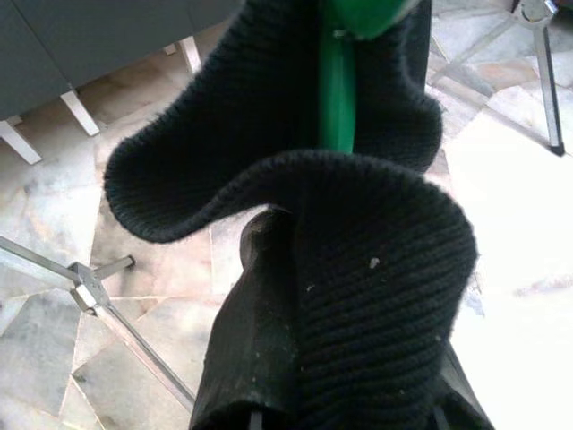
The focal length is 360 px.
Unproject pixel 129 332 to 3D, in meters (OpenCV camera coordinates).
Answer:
(-0.235, 0.170, 0.530)

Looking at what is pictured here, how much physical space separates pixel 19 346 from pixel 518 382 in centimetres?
102.5

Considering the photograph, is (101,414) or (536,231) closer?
(101,414)

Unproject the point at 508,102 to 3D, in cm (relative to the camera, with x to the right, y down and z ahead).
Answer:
(65.0, -34.2, 105.7)

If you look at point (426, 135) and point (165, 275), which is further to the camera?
point (165, 275)

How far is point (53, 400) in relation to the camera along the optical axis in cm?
71.5

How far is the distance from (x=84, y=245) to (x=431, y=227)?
99.9cm

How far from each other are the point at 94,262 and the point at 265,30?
947 mm

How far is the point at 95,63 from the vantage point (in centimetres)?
90.8

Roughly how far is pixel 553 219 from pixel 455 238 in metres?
0.98

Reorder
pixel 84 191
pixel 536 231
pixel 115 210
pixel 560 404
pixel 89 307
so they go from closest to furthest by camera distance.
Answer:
pixel 115 210, pixel 89 307, pixel 560 404, pixel 536 231, pixel 84 191

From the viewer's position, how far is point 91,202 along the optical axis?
38.34 inches

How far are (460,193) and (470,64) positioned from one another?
21.29 inches

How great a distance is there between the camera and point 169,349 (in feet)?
2.44

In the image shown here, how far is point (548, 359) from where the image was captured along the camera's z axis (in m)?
0.69

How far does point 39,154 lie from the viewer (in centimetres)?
109.2

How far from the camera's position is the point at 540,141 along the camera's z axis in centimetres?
96.7

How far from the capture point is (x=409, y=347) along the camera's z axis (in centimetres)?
6.0

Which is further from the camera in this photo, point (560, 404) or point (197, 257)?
point (197, 257)

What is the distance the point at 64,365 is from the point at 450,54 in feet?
4.62

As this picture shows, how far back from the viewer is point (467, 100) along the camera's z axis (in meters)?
1.07

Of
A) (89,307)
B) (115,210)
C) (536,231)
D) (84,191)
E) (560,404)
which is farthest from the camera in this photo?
(84,191)

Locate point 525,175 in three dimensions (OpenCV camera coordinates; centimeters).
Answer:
(60.4, -10.9, 91.3)
